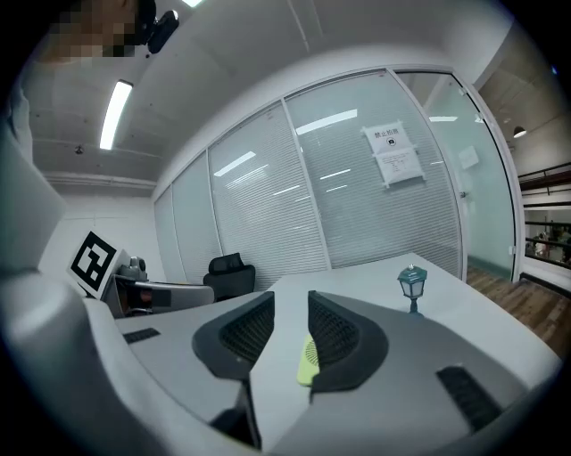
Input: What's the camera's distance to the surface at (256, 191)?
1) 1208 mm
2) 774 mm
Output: 1
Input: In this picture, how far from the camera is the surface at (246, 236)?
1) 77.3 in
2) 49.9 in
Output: 2
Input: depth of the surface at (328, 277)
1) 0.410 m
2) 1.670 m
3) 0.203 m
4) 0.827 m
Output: 4
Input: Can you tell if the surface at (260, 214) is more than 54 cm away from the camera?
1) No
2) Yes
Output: 2
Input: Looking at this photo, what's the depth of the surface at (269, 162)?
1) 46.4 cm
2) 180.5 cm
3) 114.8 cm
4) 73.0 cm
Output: 3
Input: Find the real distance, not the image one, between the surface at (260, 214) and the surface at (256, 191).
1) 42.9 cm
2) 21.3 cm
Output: 2
